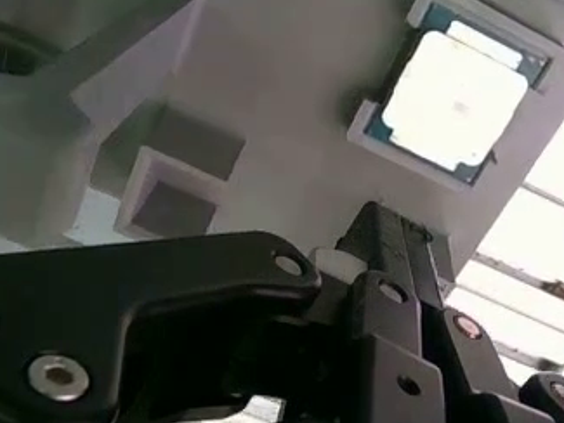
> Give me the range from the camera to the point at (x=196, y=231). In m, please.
0.278
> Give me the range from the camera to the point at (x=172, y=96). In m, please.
0.279
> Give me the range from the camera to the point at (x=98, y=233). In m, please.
0.317
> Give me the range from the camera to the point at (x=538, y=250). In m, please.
0.296
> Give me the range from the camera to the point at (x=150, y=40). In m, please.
0.213
